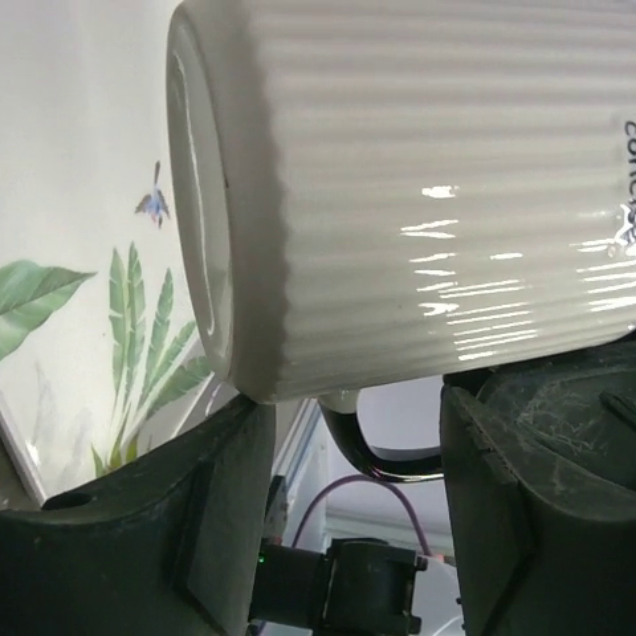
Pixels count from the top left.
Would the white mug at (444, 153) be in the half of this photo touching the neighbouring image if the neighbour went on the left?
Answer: No
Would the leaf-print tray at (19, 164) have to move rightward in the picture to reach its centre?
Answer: Yes
